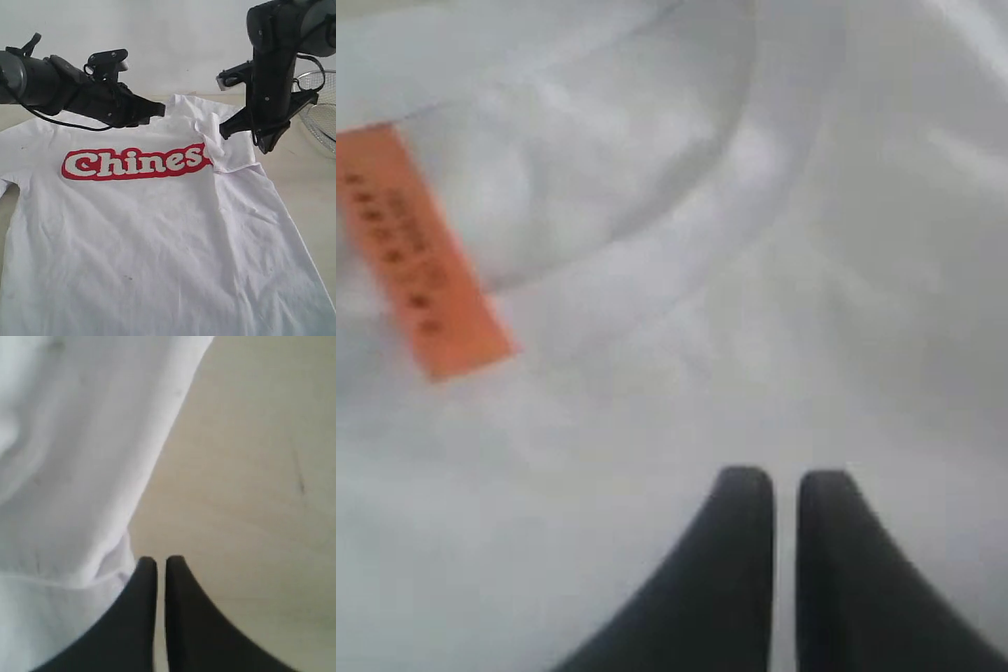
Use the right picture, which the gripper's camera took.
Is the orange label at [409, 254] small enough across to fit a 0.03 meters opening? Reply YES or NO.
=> YES.
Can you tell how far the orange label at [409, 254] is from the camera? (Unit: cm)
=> About 16.5 centimeters.
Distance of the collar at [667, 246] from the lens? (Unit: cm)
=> About 18.8 centimeters.
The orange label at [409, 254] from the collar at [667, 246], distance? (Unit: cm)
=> About 4.4 centimeters.
